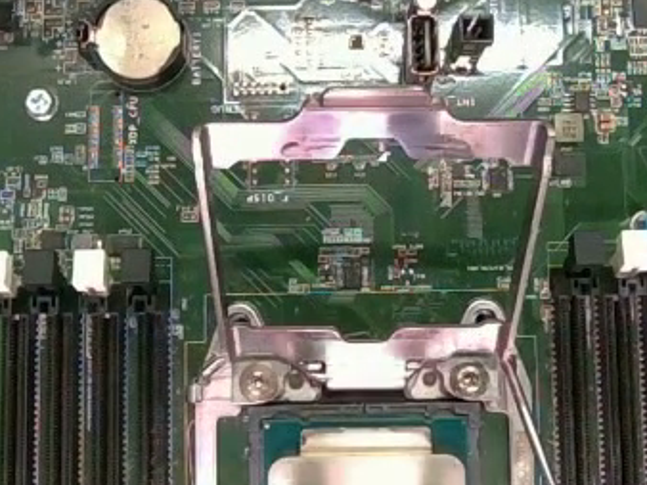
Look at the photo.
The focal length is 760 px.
Straight-line distance, the surface at <75, 315> to the surface at <479, 223>: 9.4 centimetres.
Relative to the camera, the surface at <136, 198> sits at a depth of 17.7 centimetres.
The surface at <395, 399> and the surface at <592, 238> sit about 5.5 centimetres from each other.
The z-distance from the camera to the surface at <479, 223> is 17.6 centimetres.
